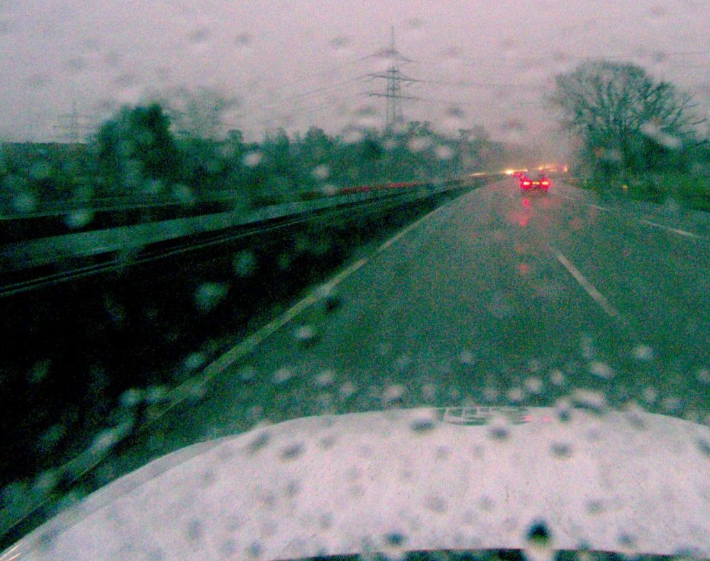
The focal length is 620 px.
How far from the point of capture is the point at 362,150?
74.0ft

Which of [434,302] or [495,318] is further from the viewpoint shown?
[434,302]

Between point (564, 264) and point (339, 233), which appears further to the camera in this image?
point (339, 233)

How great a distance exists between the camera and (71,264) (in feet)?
22.6

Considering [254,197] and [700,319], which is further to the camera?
[254,197]

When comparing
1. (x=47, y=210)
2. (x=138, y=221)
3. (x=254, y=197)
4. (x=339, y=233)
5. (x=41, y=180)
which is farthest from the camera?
(x=41, y=180)

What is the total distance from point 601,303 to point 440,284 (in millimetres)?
2282

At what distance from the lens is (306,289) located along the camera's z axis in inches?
346

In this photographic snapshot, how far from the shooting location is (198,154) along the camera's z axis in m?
47.7

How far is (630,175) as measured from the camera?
143 ft

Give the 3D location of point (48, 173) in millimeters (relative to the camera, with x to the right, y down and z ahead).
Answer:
(-15689, -5761, 35475)

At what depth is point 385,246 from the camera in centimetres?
1371

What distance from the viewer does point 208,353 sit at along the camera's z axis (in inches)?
239

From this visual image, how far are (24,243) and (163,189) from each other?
4166 centimetres

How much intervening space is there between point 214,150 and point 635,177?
3413cm

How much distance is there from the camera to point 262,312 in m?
7.25

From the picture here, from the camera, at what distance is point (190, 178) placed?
4811 centimetres

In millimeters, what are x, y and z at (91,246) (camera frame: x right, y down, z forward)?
(-2456, -372, 6517)

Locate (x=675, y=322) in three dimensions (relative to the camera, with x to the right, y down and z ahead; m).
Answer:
(3.28, 0.46, 6.08)

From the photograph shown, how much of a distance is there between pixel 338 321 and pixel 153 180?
41882 mm

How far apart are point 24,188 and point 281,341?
32.3 metres

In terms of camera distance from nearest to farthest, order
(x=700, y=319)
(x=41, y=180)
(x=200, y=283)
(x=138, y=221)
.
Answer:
(x=700, y=319), (x=138, y=221), (x=200, y=283), (x=41, y=180)

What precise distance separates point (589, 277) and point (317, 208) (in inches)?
281
